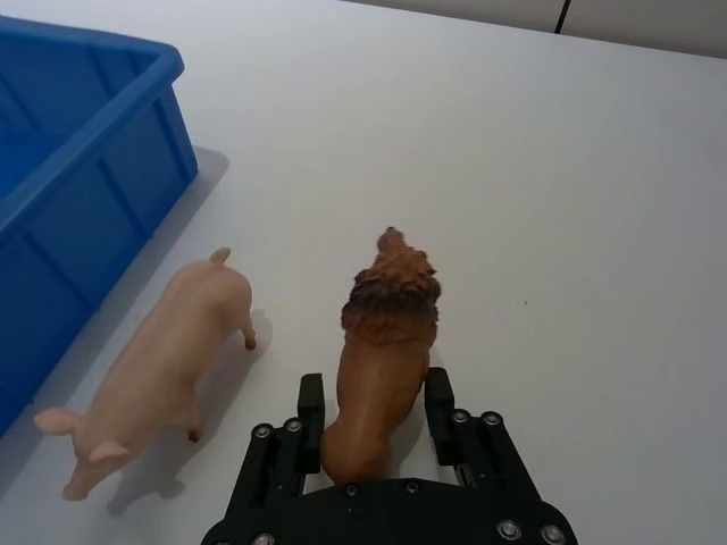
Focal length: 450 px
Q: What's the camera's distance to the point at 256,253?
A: ~0.234 meters
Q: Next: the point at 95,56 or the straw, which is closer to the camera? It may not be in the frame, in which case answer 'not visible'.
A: not visible
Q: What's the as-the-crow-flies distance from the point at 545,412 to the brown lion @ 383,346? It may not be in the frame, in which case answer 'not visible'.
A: ~0.082 meters
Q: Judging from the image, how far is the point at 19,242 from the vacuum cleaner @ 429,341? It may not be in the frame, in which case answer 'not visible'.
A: not visible
